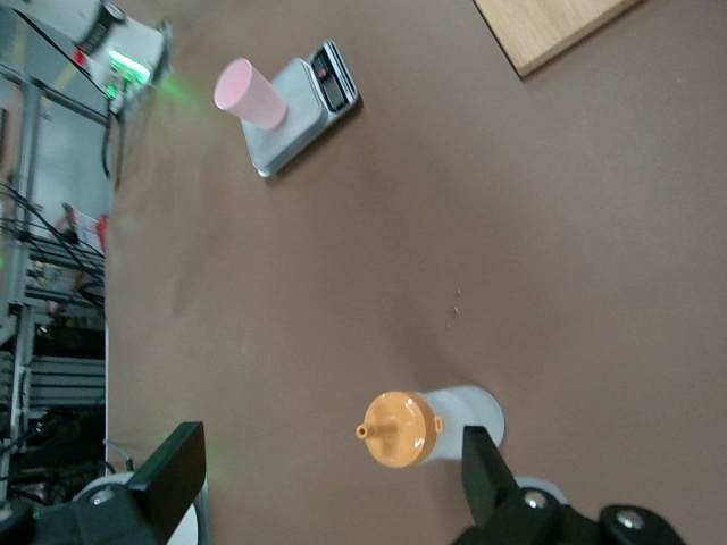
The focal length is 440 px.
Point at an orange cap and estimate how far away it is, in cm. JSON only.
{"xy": [400, 428], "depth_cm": 31.5}
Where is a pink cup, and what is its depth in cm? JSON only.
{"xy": [245, 95], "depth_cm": 60.1}
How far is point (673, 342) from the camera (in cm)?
36.9
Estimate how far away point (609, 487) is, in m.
0.37
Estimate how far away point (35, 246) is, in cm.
145.4
